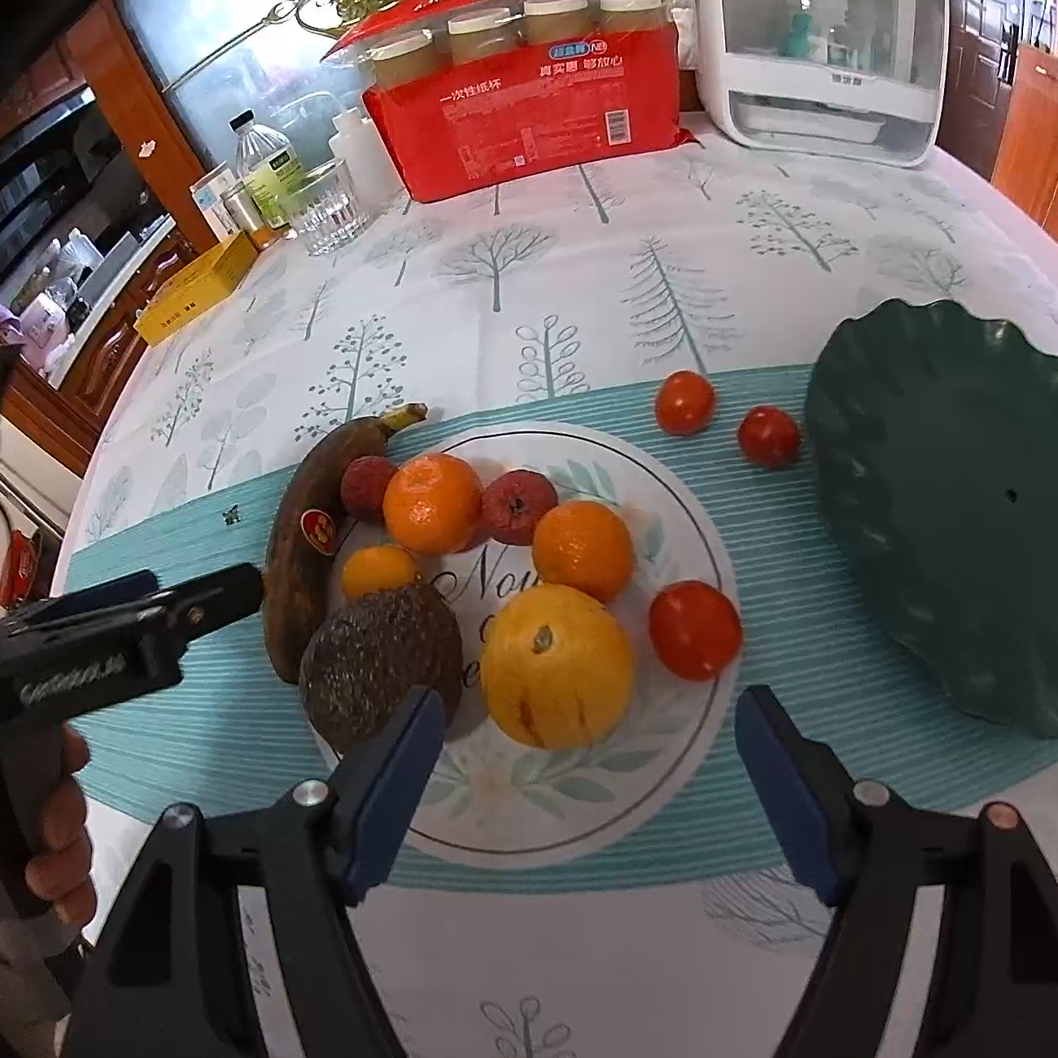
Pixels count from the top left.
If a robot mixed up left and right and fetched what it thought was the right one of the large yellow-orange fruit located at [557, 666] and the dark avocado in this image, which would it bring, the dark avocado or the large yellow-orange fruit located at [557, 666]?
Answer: the dark avocado
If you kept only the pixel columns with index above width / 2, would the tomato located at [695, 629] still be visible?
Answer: yes
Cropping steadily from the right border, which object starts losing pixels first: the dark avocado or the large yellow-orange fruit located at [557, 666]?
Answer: the large yellow-orange fruit
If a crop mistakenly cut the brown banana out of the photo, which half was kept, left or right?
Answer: right
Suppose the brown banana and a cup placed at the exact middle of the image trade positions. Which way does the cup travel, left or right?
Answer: left
